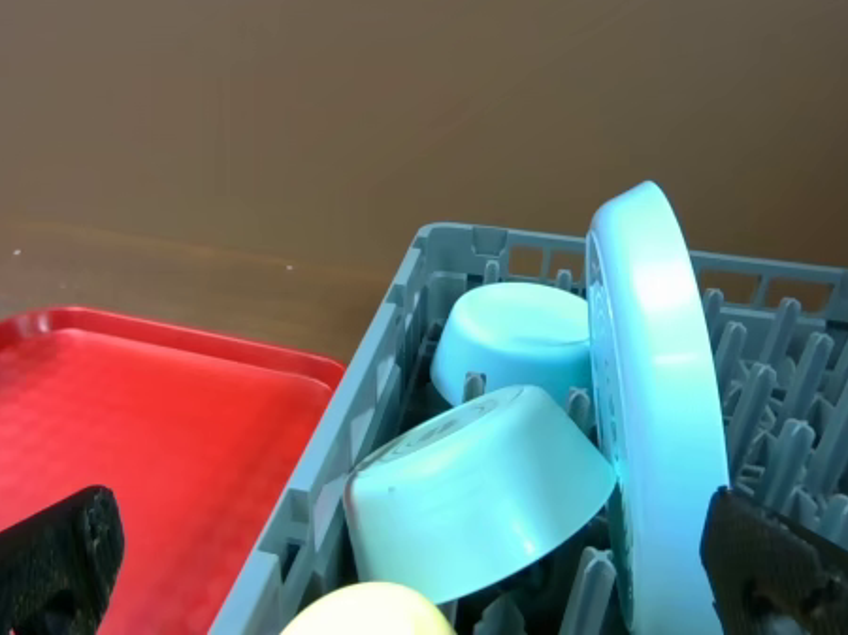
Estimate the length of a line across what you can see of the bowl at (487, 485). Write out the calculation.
Actual size ≈ 9.8 cm
Edges: (355, 557), (584, 437)
Size in the image = sqrt((584 - 355)^2 + (557 - 437)^2) = 259 px
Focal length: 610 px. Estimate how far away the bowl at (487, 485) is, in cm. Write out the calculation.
Depth = focal length * actual size / size in the image = 610 * 9.8 / 259 = 23.1 cm
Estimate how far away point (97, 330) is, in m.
0.49
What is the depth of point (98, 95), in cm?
65.0
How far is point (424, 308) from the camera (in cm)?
46.5
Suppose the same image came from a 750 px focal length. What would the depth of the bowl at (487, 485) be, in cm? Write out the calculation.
Depth = focal length * actual size / size in the image = 750 * 9.8 / 259 = 28.4 cm
